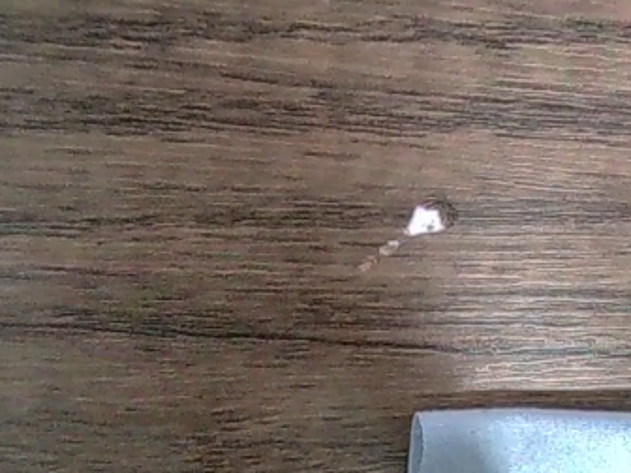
How much distance separates the camera from the spot at column 179, row 398?
A. 44 millimetres B. 62 millimetres C. 126 millimetres D. 88 millimetres
D.

At what distance from the camera does the spot at column 442, row 355 appear?
A. 42 millimetres B. 90 millimetres
B.

What's the range from the camera to the spot at column 318, row 413?
A. 90 millimetres B. 147 millimetres C. 56 millimetres D. 238 millimetres
A.

For this image, determine the depth of the spot at column 607, row 329.
A. 157 millimetres B. 30 millimetres C. 91 millimetres D. 53 millimetres
C.

Give an estimate of the distance between the spot at column 457, row 453 and the spot at column 549, row 181.
A. 36 millimetres B. 20 millimetres
A.

How far is the spot at column 457, row 453 from where the picture was taken?
A. 93 millimetres B. 46 millimetres C. 32 millimetres D. 65 millimetres
A.

I'd like the distance from the camera to the spot at column 307, row 77.
A. 54 millimetres B. 23 millimetres C. 35 millimetres D. 81 millimetres
D.

What's the range from the camera to the spot at column 549, row 181?
A. 159 millimetres B. 86 millimetres
B.

